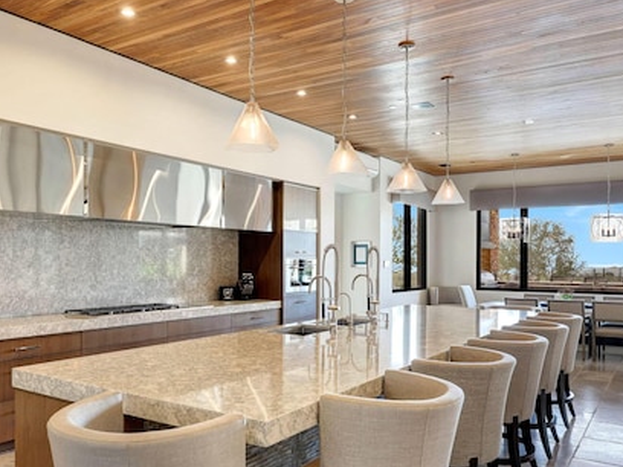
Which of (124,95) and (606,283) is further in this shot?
(606,283)

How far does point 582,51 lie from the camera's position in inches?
166

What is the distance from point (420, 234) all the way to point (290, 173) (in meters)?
4.65

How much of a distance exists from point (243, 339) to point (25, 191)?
1914 mm

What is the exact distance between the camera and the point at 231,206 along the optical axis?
5.40m

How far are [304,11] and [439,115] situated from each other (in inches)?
113

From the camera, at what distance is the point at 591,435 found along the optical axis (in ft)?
13.6

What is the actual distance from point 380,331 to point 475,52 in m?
2.34

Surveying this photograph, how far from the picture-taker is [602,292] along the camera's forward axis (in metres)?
8.98

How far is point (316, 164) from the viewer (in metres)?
6.62

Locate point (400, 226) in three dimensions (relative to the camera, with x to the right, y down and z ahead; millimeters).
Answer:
(1547, -109, 9467)

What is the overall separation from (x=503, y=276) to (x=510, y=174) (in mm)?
1852

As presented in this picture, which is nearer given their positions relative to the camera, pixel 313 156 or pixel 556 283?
pixel 313 156

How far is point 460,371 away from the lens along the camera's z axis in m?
2.24

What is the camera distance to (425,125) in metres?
6.48

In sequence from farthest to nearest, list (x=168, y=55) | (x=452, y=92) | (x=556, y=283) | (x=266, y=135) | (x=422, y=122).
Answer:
(x=556, y=283)
(x=422, y=122)
(x=452, y=92)
(x=168, y=55)
(x=266, y=135)

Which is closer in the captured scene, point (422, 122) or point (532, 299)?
point (422, 122)

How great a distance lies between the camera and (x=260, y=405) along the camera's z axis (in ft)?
5.24

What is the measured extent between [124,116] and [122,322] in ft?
5.39

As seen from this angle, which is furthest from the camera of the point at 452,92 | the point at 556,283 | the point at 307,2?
the point at 556,283

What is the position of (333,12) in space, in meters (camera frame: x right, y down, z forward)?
(0.14, -1.43, 3.58)

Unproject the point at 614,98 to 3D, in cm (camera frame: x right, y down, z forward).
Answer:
(295, -131, 544)

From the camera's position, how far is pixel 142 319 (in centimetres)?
428
